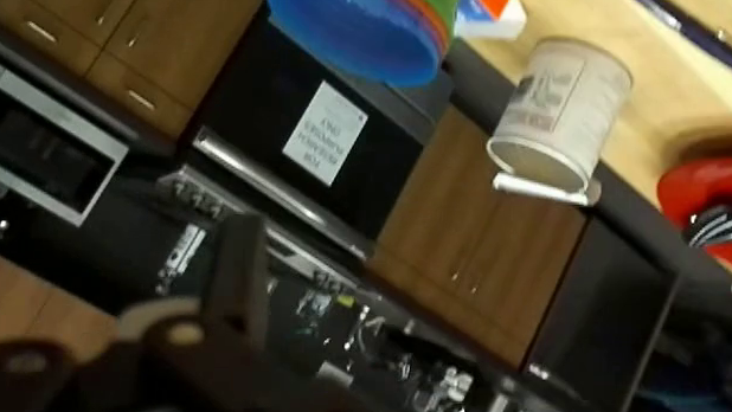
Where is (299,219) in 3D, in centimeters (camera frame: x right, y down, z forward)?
(-22.5, 4.4, 291.4)

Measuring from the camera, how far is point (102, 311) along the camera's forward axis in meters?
2.96

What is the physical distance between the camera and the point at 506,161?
638 mm

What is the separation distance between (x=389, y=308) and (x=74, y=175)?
1224mm

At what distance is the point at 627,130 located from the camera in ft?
2.34

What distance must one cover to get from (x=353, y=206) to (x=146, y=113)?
0.81 meters

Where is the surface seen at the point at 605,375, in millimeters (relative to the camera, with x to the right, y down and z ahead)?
(995, 703, 3683)

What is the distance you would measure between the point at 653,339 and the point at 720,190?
11.267 feet

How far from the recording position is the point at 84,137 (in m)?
2.72

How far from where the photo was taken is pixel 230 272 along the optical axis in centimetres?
13.2

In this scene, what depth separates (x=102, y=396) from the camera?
0.11 metres

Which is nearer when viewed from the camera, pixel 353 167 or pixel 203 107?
pixel 203 107

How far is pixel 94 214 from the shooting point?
3.10m

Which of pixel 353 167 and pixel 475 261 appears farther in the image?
pixel 475 261

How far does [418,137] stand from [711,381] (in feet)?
5.51

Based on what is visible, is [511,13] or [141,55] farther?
[141,55]

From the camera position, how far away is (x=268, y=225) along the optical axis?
2.85 metres
